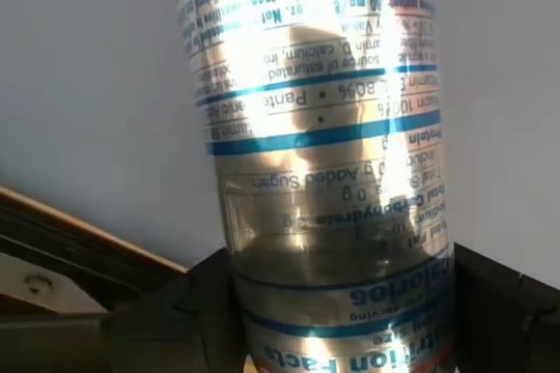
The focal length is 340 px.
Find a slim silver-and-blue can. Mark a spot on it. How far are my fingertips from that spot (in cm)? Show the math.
Where the fingertips would meet: pixel (343, 249), depth ≈ 11.0 cm
Slim silver-and-blue can: pixel (325, 177), depth ≈ 6.2 cm
Ahead = object depth − fingertip depth = 6.2 − 11.0 = -4.8 cm
Right of the fingertips ≈ -0.8 cm
Down from the fingertips ≈ -2.1 cm
Total distance = √(ahead² + right² + down²) = √((-4.8)² + (-0.8)² + (-2.1)²) = 5.3 cm
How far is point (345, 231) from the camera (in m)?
0.06
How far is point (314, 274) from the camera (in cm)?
6.5
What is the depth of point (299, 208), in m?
0.06
